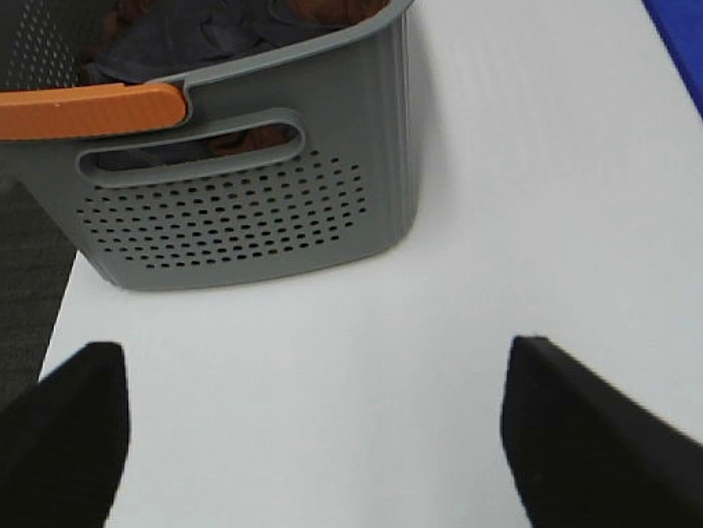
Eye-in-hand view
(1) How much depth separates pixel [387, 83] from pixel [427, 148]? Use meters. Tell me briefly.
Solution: Something like 0.177 m.
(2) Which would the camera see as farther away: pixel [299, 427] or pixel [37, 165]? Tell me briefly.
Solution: The farther one is pixel [299, 427].
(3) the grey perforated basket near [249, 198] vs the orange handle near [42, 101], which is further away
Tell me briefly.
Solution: I'd go with the grey perforated basket.
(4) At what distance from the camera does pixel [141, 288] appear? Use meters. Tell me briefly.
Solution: Pixel [141, 288] sits about 0.468 m away.
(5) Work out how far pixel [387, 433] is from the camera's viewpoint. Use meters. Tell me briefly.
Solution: Maybe 0.403 m.
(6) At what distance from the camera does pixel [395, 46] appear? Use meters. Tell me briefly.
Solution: About 0.336 m from the camera.
